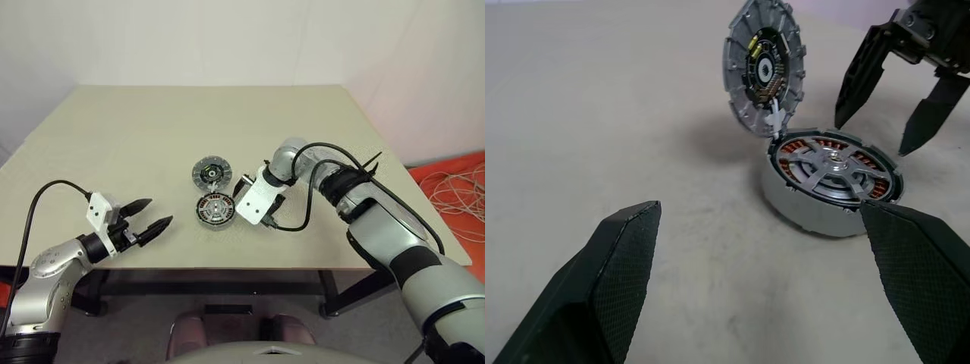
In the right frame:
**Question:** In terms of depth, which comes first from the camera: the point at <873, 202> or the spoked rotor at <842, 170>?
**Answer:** the point at <873, 202>

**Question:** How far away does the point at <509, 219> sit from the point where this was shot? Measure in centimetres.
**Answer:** 16.4 cm

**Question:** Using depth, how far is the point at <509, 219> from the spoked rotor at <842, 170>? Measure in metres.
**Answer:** 0.197 m

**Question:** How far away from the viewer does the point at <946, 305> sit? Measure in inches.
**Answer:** 2.5 in

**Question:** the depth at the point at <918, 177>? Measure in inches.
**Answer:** 9.4 in

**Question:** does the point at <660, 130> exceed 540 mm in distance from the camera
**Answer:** no

